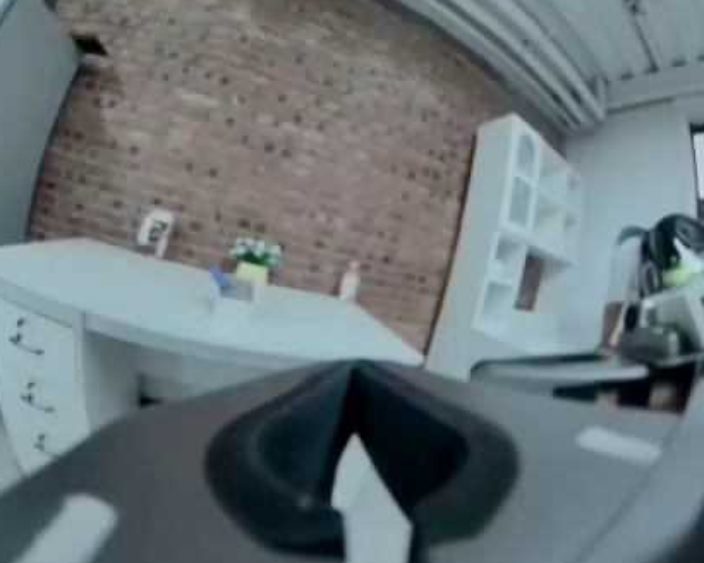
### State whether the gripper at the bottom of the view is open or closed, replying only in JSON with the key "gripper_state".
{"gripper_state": "unsure"}

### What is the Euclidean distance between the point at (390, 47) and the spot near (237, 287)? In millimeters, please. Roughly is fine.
~1420 mm

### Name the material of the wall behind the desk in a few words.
Brick

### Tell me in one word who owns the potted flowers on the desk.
Unknown

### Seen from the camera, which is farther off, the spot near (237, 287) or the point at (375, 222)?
the point at (375, 222)

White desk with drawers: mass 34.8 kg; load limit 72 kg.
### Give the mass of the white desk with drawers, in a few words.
34.8 kg

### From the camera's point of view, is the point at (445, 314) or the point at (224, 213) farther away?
the point at (445, 314)

